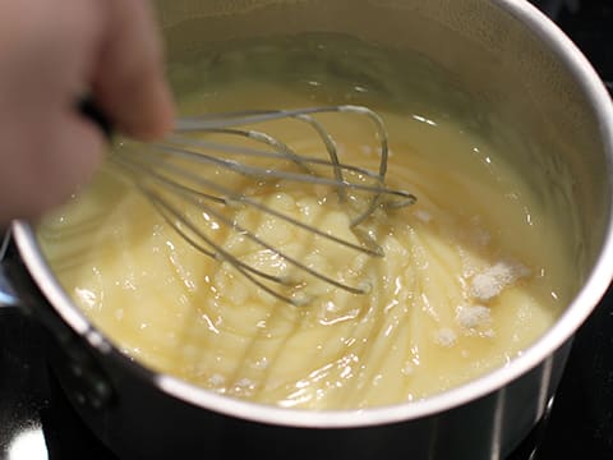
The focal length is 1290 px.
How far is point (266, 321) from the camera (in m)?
0.42
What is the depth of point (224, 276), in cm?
43.3
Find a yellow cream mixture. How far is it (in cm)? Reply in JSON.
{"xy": [341, 336], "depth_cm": 41.9}
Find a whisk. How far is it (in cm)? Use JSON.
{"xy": [262, 169], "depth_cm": 45.6}
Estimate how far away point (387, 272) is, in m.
0.44
